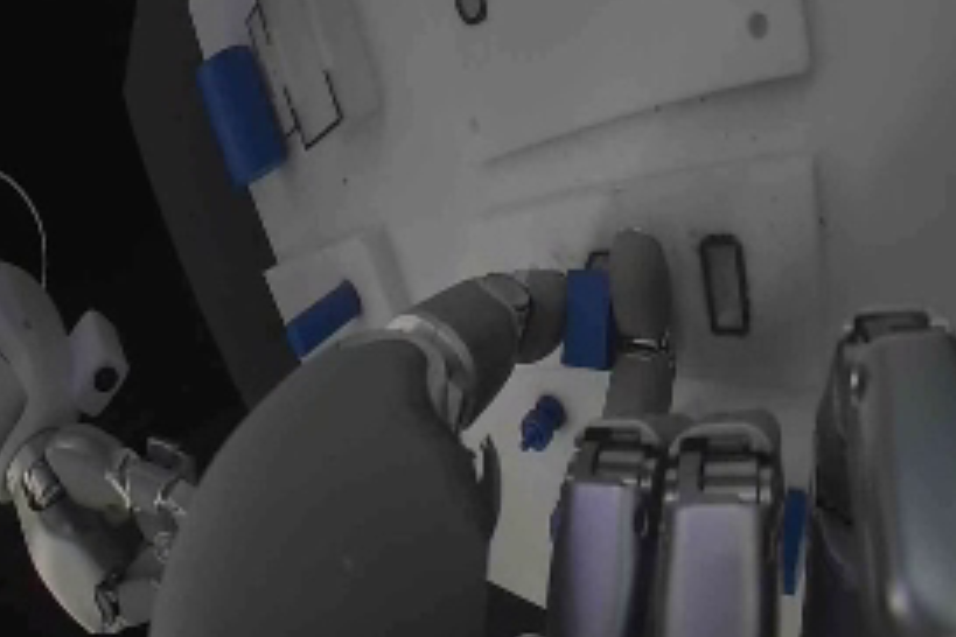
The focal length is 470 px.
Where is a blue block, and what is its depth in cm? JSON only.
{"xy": [232, 85], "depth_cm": 20.1}
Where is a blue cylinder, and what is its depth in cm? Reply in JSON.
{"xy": [323, 316], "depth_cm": 21.5}
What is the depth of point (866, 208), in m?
0.097
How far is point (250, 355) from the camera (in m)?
0.477
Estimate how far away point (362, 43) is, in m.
0.167
